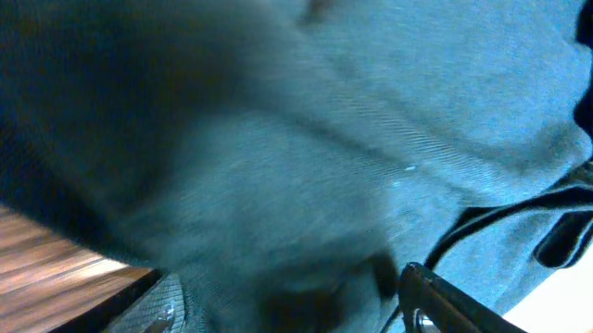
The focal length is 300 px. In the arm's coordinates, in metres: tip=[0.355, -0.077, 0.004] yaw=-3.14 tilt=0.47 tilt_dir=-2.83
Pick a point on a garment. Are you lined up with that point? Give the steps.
Garment: at (260, 144)
Going straight down, the gripper lands at: (288, 264)
Error right in the image ≈ -0.007 m
Error up in the image ≈ 0.041 m
Image right, in the arm's axes = (cos(yaw), sin(yaw)) = (cos(-3.14), sin(-3.14)) = (-1.000, -0.002)
Image up, in the arm's axes = (-sin(yaw), cos(yaw)) = (0.002, -1.000)
Move = error right × image right + error up × image up = -0.007 × (-1.000, -0.002) + 0.041 × (0.002, -1.000) = (0.007, -0.041) m
New position = tip + move = (0.355, -0.077) + (0.007, -0.041) = (0.362, -0.118) m
Distance to move = √(0.007² + (-0.041)²) = 0.042 m
Lined up (within 0.02 m)? 0.042 ≥ 0.02, so no
